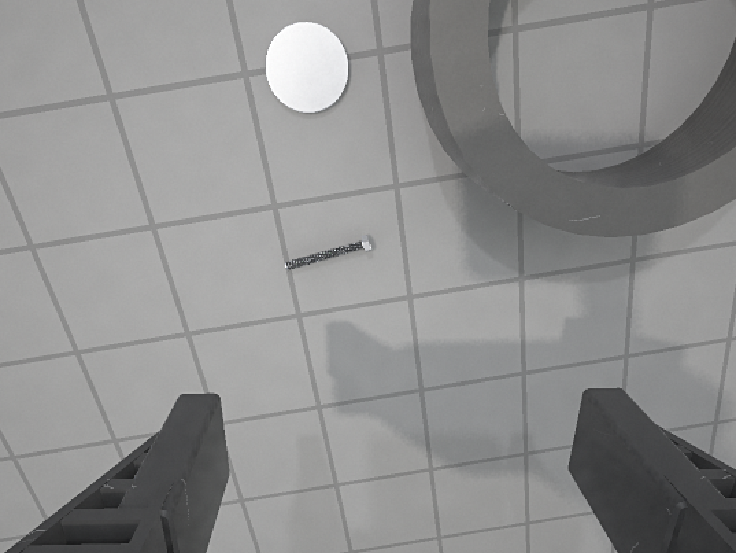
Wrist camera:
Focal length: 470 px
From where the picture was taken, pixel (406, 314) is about 0.152 m away.
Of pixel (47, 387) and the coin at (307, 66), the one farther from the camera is pixel (47, 387).
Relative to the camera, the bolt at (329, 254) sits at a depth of 0.138 m.
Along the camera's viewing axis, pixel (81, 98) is 0.120 m out.
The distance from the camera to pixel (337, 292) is 0.147 m.
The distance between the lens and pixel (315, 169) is 0.133 m.
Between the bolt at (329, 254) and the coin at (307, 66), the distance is 0.051 m.
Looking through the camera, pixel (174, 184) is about 0.130 m away.
